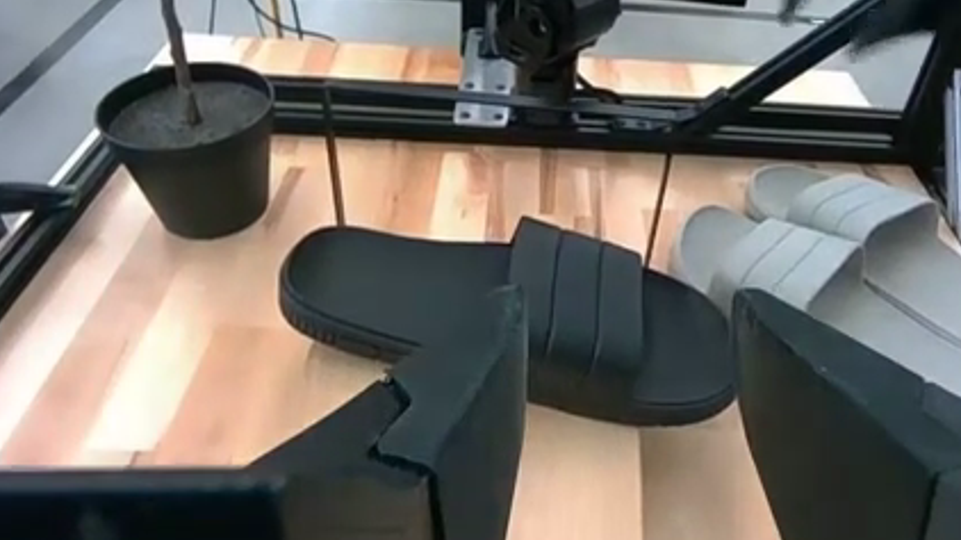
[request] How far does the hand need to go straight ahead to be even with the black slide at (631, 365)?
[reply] 23.0 centimetres more.
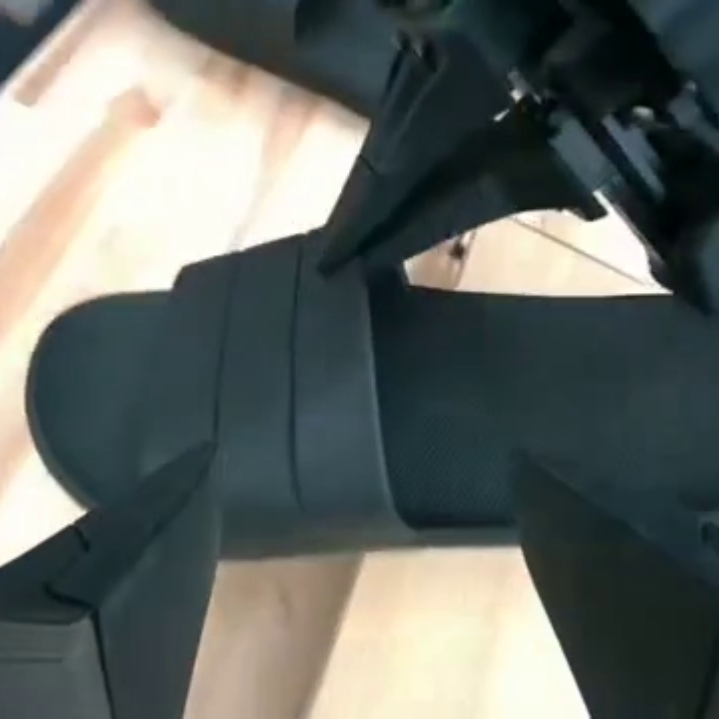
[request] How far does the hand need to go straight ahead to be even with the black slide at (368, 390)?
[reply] 7.3 centimetres more.
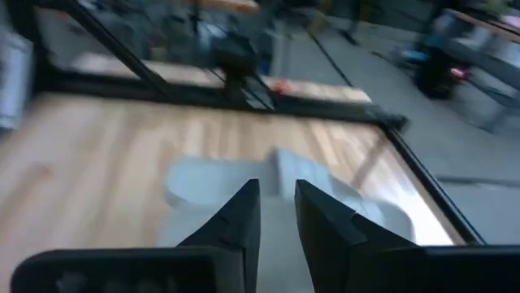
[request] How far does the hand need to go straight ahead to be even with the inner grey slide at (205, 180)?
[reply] 19.1 centimetres more.
